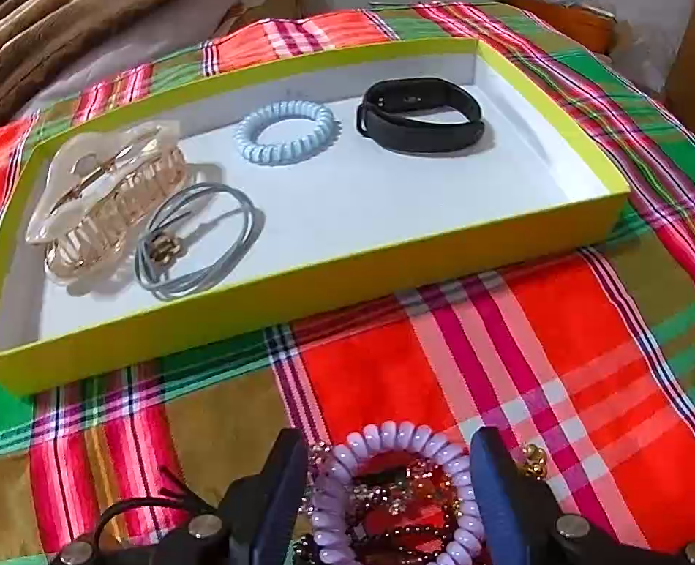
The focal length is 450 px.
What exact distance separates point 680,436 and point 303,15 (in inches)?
37.44

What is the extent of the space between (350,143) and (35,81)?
0.428 meters

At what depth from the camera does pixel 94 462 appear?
0.448 ft

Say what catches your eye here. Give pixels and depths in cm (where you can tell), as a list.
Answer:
- purple coil tie (393,509)
- black hair tie (137,511)
- light blue coil tie (285,129)
- black band (421,115)
- grey hair tie (194,240)
- yellow tray (320,288): 15.2 cm

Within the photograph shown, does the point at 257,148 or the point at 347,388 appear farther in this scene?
the point at 257,148

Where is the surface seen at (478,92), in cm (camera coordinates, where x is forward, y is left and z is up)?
(25.8, -7.9, 12.2)

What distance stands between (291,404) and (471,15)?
36.9 cm

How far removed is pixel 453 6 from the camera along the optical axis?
0.357 meters

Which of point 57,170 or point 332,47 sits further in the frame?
point 332,47

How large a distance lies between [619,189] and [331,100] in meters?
0.167

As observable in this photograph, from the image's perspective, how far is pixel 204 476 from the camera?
0.438 feet

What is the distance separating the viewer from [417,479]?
12.3 cm

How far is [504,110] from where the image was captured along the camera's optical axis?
239 millimetres

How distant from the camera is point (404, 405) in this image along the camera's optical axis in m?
0.145

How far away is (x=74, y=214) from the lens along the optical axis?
159mm

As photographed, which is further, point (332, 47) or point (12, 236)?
point (332, 47)

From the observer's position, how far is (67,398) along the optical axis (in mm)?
152

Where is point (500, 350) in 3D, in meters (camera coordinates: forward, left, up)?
(0.155, -0.055, -0.024)
